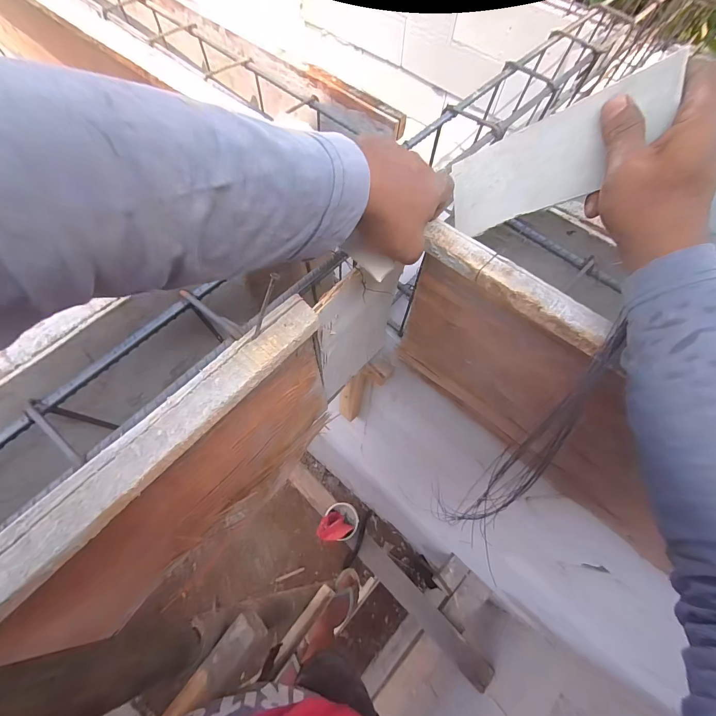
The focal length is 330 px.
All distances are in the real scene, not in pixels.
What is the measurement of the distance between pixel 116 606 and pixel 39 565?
0.273 metres

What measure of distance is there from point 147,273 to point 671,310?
1.076 ft

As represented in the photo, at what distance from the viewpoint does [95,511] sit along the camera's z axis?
0.221 meters

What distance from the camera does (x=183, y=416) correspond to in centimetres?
25.2

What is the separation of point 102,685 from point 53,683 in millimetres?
53

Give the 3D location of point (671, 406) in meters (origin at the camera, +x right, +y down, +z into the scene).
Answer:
(0.218, 0.034, 0.228)

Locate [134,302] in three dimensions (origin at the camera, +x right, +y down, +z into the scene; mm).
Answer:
(-204, -51, 299)

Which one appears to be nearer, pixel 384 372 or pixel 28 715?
pixel 28 715

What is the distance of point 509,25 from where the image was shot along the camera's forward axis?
1364mm

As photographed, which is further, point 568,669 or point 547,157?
point 568,669

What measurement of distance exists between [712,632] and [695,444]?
0.111m

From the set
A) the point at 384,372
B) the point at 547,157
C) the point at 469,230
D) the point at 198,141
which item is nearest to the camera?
the point at 198,141

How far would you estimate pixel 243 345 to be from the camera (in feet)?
0.921

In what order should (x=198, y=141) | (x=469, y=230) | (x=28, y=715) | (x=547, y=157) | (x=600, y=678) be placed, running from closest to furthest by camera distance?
(x=198, y=141) → (x=28, y=715) → (x=547, y=157) → (x=469, y=230) → (x=600, y=678)

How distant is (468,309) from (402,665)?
2.215 m

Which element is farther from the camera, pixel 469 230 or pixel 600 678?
pixel 600 678

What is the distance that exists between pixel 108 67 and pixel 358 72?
6.132ft

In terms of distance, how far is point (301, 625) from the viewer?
0.830 meters

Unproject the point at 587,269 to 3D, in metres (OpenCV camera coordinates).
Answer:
(0.253, -0.097, 0.361)

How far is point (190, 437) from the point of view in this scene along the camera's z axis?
25.0 centimetres

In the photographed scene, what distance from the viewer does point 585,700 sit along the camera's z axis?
1.267 meters

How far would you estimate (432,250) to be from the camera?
13.36 inches

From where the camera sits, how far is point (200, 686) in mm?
398
